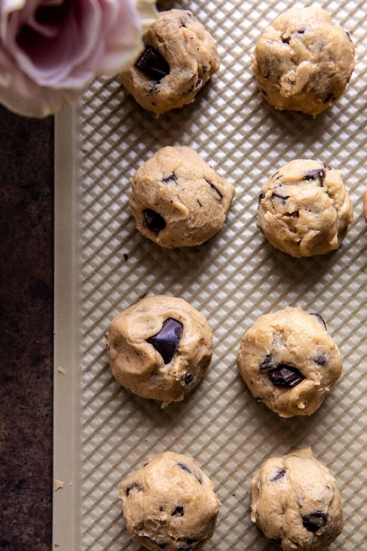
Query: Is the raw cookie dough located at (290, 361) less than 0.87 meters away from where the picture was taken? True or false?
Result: true
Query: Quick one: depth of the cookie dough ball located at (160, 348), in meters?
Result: approx. 0.387 meters
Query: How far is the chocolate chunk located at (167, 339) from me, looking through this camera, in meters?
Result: approx. 0.388 meters
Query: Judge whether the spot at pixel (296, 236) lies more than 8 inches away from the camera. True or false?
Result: true
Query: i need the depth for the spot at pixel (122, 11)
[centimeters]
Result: approx. 30.4 centimeters
